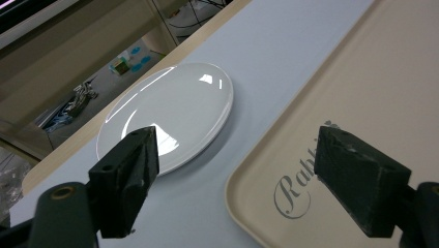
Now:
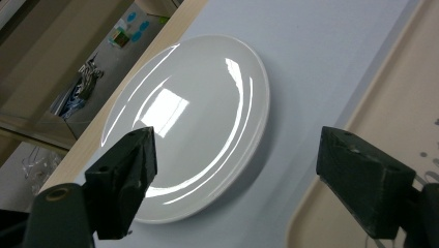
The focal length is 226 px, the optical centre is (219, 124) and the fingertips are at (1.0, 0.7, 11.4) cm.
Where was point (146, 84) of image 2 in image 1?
[142, 94]
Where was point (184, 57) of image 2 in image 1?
[178, 76]
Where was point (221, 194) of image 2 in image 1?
[186, 161]
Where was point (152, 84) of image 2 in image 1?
[148, 94]
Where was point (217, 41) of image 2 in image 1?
[204, 67]
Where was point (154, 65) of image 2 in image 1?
[153, 79]
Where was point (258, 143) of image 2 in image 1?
[219, 127]
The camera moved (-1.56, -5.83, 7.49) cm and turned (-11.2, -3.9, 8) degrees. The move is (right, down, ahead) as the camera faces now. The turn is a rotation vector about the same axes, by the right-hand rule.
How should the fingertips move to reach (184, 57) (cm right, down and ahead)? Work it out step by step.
Match in image 1: (178, 76)
Lens distortion: small
Corrected for the turn = (178, 76) rotated by (11.2, 3.9, -8) degrees = (182, 34)
Disparity in y = 34 - 57 = -23 px
Pixels from centre = 34 - 124 = -90 px
Depth = (focal length × move down - pixels from centre × move ahead) / disparity = (226 × (-5.83) - (-90) × 7.49) / (-23) = (-1317.58 - (-674.1)) / (-23) = -643.48 / (-23) = 28.0 cm
Right of the camera = (x - centre x) × depth / focal length = (184 - 219) × 28.0 / 226 = -4.3 cm
Down from the camera = (y - centre y) × depth / focal length = (57 - 124) × 28.0 / 226 = -8.3 cm
From the fingertips = (right, down, depth) - fingertips = (-4.3, -8.3, 28.0) - (1.0, 0.7, 11.4) = (-5.3, -9.0, 16.6) cm
Is that point where the fingertips would close? no
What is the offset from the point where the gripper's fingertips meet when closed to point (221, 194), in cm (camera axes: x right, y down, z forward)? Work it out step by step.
Match in image 1: (186, 161)
Lens distortion: small
Corrected for the turn = (186, 161) rotated by (11.2, 3.9, -8) degrees = (204, 120)
Disparity in y = 120 - 194 = -74 px
Pixels from centre = 120 - 124 = -4 px
Depth = (focal length × move down - pixels from centre × move ahead) / disparity = (226 × (-5.83) - (-4) × 7.49) / (-74) = (-1317.58 - (-29.96)) / (-74) = -1287.62 / (-74) = 17.4 cm
Right of the camera = (x - centre x) × depth / focal length = (221 - 219) × 17.4 / 226 = 0.2 cm
Down from the camera = (y - centre y) × depth / focal length = (194 - 124) × 17.4 / 226 = 5.4 cm
From the fingertips = (right, down, depth) - fingertips = (0.2, 5.4, 17.4) - (1.0, 0.7, 11.4) = (-0.8, 4.7, 6.0) cm
Is that point where the fingertips would close? no
